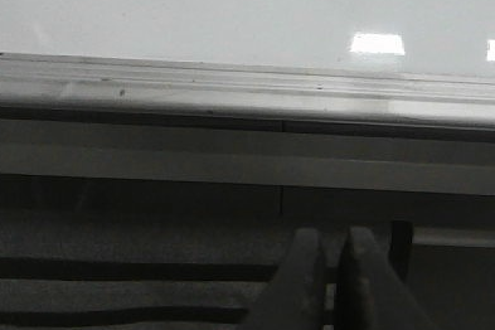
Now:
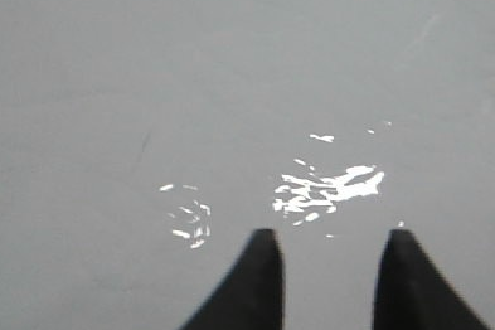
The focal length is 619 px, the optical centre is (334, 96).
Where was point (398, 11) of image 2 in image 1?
out of view
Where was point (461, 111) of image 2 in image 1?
out of view
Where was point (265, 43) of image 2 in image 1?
out of view
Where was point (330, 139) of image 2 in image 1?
out of view
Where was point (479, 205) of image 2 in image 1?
out of view
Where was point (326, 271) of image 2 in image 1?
out of view
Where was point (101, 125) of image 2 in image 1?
out of view
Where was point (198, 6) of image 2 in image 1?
out of view
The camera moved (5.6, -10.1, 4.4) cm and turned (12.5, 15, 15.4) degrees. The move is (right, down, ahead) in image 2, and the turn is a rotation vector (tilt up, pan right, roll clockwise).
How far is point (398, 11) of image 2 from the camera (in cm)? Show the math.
Same point in image 1: out of view, so can't triangulate
Depth by eye ≈ 27.7 cm
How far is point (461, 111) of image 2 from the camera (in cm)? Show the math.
Same point in image 1: out of view, so can't triangulate
Depth by eye ≈ 27.6 cm
